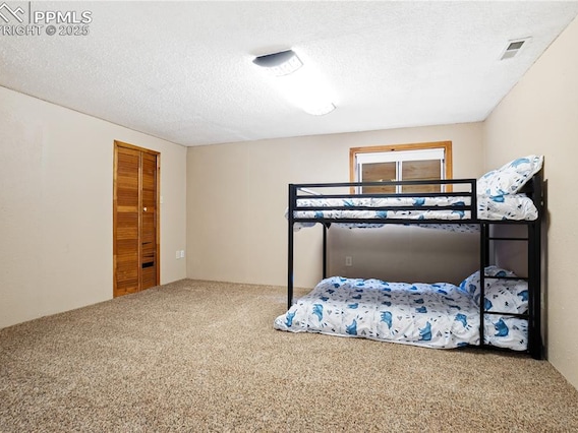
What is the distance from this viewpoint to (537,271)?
2.03 metres

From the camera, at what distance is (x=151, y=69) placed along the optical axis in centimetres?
228

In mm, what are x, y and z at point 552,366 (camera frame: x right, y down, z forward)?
(1668, 952, 1917)

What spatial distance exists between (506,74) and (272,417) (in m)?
2.84

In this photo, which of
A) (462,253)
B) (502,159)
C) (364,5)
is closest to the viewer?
(364,5)

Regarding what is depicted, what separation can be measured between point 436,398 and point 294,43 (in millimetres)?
2211

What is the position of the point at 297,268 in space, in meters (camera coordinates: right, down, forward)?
(0.12, 0.72, 4.15)

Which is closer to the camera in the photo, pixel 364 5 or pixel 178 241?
pixel 364 5

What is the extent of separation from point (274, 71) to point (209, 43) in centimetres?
49

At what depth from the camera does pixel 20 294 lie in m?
2.73

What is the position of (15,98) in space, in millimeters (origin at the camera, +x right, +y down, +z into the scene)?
(-2408, -1044, 2680)

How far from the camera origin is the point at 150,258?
415 cm

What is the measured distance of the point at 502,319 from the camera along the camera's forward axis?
2.14 metres

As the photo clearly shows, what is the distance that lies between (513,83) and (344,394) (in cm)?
271

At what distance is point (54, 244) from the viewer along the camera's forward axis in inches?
118

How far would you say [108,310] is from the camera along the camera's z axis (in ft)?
10.3

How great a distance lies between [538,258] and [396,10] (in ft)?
5.98

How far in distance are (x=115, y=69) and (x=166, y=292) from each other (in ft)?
8.68

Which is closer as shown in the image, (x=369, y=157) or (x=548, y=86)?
(x=548, y=86)

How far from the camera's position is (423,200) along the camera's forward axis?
2.38 metres

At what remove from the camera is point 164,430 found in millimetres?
1354

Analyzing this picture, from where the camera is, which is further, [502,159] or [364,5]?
[502,159]

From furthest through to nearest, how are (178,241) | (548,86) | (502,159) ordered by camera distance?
(178,241), (502,159), (548,86)
